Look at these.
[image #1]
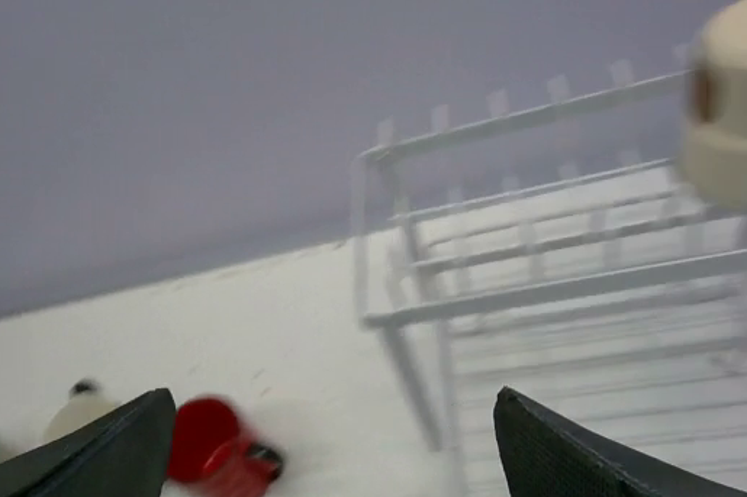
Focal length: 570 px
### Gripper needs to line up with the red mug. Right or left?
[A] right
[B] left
B

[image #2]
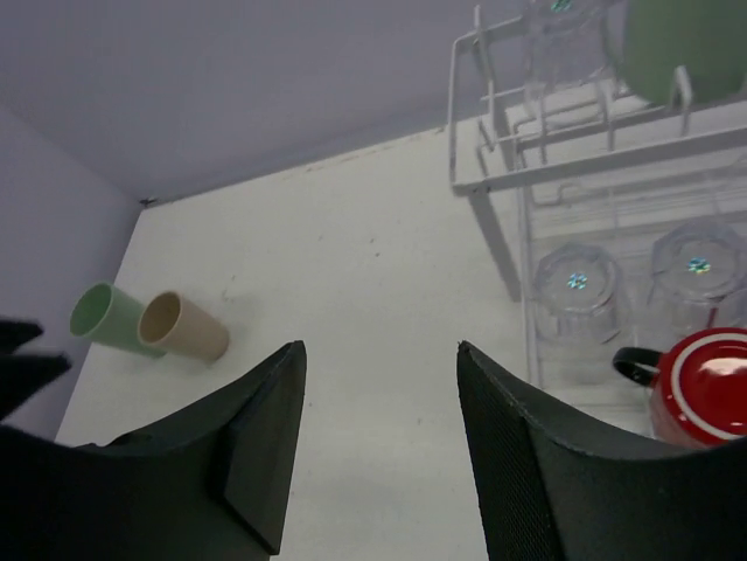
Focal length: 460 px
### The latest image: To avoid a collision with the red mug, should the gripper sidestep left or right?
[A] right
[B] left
B

